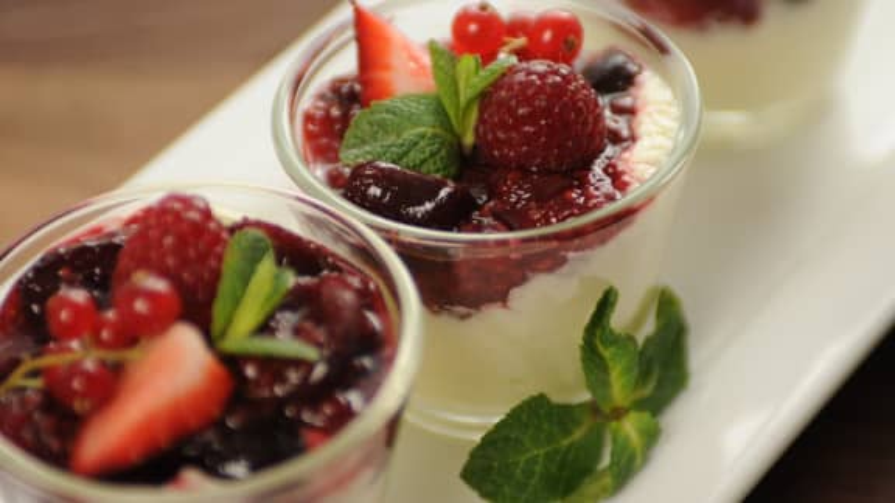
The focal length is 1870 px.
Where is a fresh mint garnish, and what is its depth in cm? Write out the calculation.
Position in the image: (424, 118)
Edges: (348, 165), (515, 58)
Apparent span = √((515 - 348)² + (165 - 58)²) = 198 px
True span ≈ 3.5 cm
Distance = focal length × true span / apparent span = 1870 × 3.5 / 198 = 33.1 cm
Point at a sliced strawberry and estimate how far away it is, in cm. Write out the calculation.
Position in the image: (154, 404)
Edges: (75, 472), (212, 353)
Apparent span = √((212 - 75)² + (472 - 353)²) = 181 px
True span ≈ 2.6 cm
Distance = focal length × true span / apparent span = 1870 × 2.6 / 181 = 26.9 cm
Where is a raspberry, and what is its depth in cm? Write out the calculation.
Position in the image: (177, 250)
Edges: (153, 205), (210, 317)
Apparent span = √((210 - 153)² + (317 - 205)²) = 126 px
True span ≈ 1.9 cm
Distance = focal length × true span / apparent span = 1870 × 1.9 / 126 = 28.2 cm
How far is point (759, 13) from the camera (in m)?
0.397
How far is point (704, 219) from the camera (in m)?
0.392
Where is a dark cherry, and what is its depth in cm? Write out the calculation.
Position in the image: (409, 196)
Edges: (348, 182), (474, 210)
Apparent span = √((474 - 348)² + (210 - 182)²) = 129 px
True span ≈ 2.2 cm
Distance = focal length × true span / apparent span = 1870 × 2.2 / 129 = 31.9 cm
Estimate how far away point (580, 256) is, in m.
0.319
